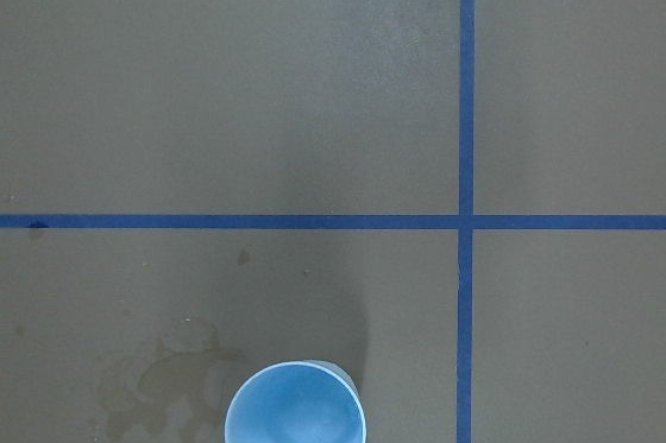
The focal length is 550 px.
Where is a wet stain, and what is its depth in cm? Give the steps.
Location: (144, 388)
Endpoints: (98, 384), (222, 400)
Size in pixels = sqrt((222 - 98)**2 + (400 - 384)**2) = 125 px
Physical size ~ 8.9 cm
Depth = focal length * physical size / size in pixels = 550 * 8.9 / 125 = 39.2 cm
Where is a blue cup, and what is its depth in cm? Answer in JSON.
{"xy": [294, 424], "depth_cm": 37.2}
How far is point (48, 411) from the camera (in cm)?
38.7
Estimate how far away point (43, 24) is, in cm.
39.6
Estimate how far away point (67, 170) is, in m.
0.392
